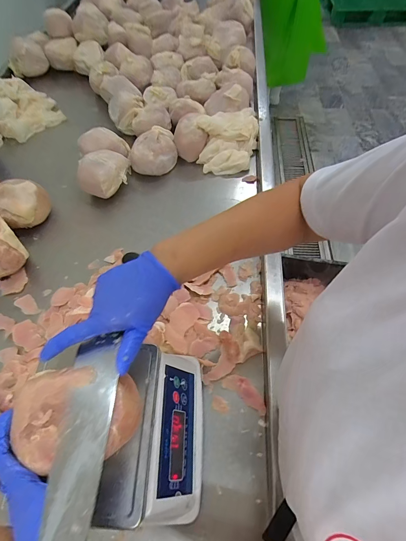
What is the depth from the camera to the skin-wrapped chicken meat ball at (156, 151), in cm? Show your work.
Edges: (154, 125), (154, 176)
Physical span across the view ≈ 15.0 cm
Apparent span = 176 - 125 = 51 px
Focal length ≈ 290 px
Depth = focal length * physical span / apparent span = 290 * 15.0 / 51 = 85.3 cm
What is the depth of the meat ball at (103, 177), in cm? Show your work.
Edges: (77, 172), (129, 172)
Physical span across the view ≈ 14.6 cm
Apparent span = 129 - 77 = 52 px
Depth = focal length * physical span / apparent span = 290 * 14.6 / 52 = 81.4 cm
